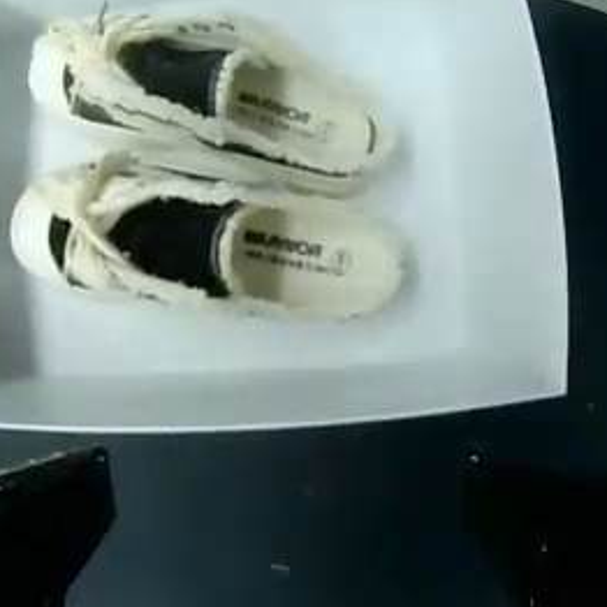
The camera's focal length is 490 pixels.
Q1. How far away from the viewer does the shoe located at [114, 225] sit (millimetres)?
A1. 274 millimetres.

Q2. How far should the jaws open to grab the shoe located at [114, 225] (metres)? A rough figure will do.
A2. 0.06 metres.

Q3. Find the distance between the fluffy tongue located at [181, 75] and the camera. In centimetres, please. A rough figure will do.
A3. 26 centimetres.

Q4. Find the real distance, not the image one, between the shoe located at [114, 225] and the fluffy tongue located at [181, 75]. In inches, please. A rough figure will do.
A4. 4 inches.

